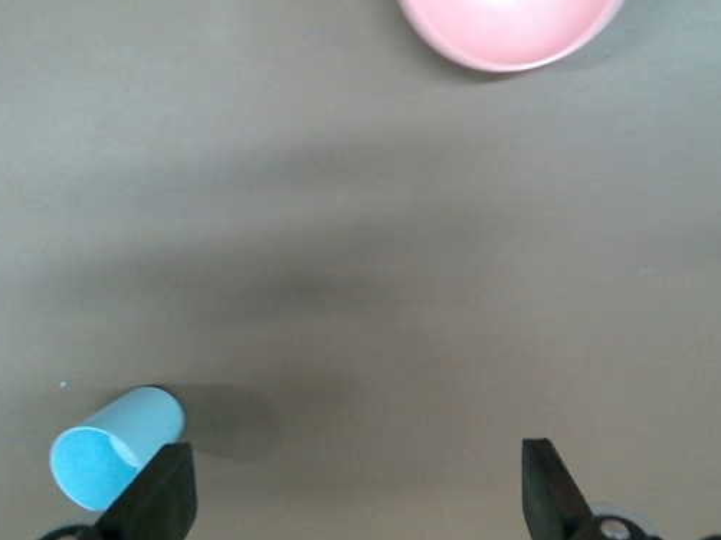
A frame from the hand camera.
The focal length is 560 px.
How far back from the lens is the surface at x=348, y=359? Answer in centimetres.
46.5 centimetres
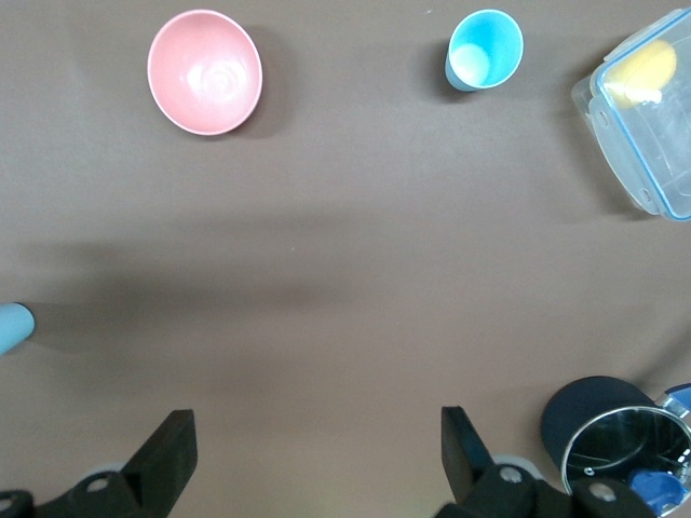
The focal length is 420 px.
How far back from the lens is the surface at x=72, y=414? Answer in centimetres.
65.3 centimetres
